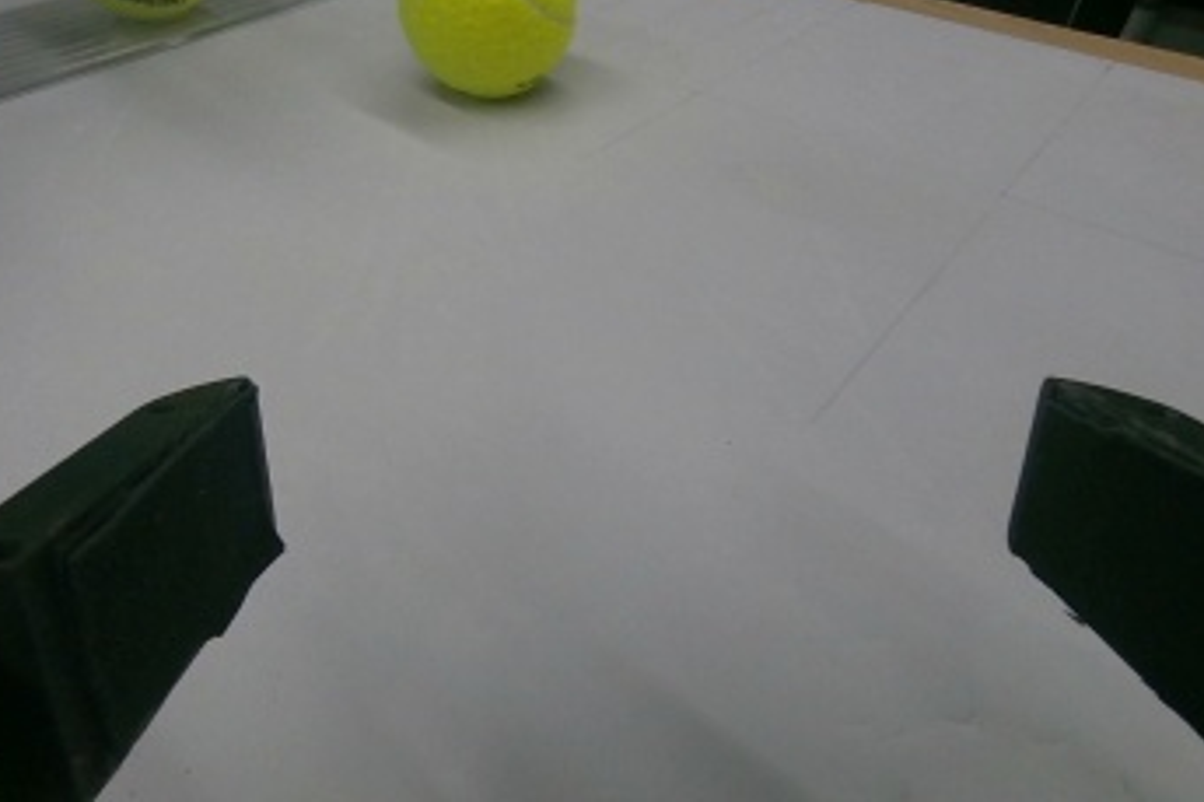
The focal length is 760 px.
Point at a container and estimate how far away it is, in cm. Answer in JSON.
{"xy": [47, 43], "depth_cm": 33.0}
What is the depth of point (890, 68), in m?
0.326
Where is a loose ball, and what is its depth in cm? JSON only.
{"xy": [488, 22], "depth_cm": 25.9}
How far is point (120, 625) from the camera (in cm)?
6.3
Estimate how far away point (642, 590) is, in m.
0.144
